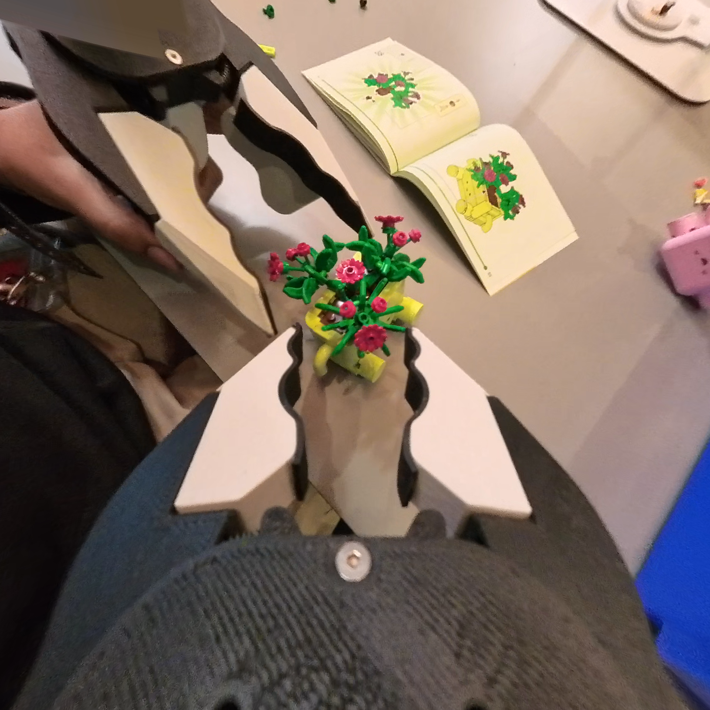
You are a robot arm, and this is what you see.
### Along the viewing direction, how far away is the surface at (x=277, y=10)?
[A] 68.9 centimeters
[B] 45.0 centimeters
[C] 29.4 centimeters
[C]

### Can you tell me whether the booklet at (x=461, y=165) or the surface at (x=118, y=219) is closer to the camera?
[A] the surface at (x=118, y=219)
[B] the booklet at (x=461, y=165)
[A]

### So how far away from us is the surface at (x=670, y=381) in this picture?
[A] 10.4 centimeters
[B] 22.2 centimeters
[B]

### Let me know the depth of the surface at (x=592, y=260).
[A] 24.6 centimeters
[B] 41.7 centimeters
[A]

### Kindly provide the distance between the surface at (x=385, y=2) and the booklet at (x=461, y=165).
[A] 24.1 centimeters
[B] 50.7 centimeters
[C] 224.8 centimeters
[D] 106.8 centimeters
[A]

### The surface at (x=604, y=255) closer than the surface at (x=603, y=472)?
[A] Yes
[B] No
[B]

### Range to the surface at (x=385, y=2)?
[A] 31.2 centimeters
[B] 19.3 centimeters
[C] 11.9 centimeters
[A]

### Please estimate how far the surface at (x=670, y=381) lies from the surface at (x=118, y=219).
[A] 17.1 centimeters
[B] 79.2 centimeters
[C] 36.8 centimeters
[D] 170.4 centimeters
[C]

